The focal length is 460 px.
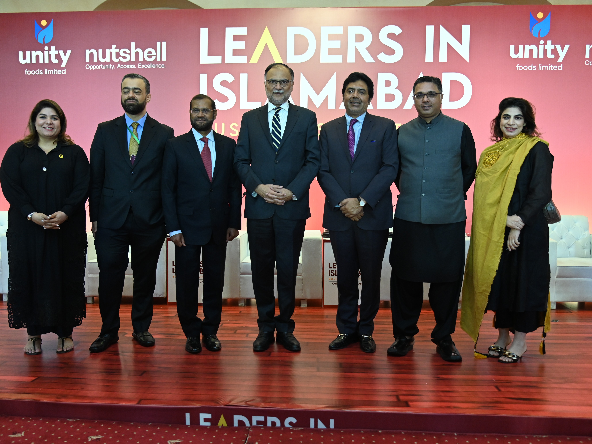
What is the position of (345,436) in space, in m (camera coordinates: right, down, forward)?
(0.23, 0.98, 2.12)

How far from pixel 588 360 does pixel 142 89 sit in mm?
3452

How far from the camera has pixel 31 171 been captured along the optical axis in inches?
116

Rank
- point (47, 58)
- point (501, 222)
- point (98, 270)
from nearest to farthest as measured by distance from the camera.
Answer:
point (501, 222) → point (98, 270) → point (47, 58)

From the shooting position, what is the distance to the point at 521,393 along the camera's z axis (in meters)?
2.48

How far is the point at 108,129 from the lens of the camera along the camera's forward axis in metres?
3.09

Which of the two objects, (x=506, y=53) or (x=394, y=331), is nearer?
(x=394, y=331)

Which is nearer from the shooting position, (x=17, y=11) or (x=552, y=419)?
(x=552, y=419)

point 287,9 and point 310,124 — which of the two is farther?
point 287,9

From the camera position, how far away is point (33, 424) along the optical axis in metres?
2.22

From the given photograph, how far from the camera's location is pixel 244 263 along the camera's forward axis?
458cm

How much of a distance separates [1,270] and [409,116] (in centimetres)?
459

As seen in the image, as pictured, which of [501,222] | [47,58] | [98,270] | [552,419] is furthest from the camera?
[47,58]

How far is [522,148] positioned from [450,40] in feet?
9.04

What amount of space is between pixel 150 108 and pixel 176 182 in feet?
8.97

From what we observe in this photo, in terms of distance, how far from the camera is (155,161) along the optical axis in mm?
3065

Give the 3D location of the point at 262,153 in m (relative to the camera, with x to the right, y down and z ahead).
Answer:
(-0.22, -0.44, 2.98)

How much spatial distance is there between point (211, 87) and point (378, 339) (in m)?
3.43

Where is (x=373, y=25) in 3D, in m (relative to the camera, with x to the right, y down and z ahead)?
(0.86, -2.18, 5.13)

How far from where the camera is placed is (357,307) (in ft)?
10.2

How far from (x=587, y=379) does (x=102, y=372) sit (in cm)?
283

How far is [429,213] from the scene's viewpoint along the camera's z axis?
9.34 ft

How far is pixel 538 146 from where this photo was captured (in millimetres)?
2849
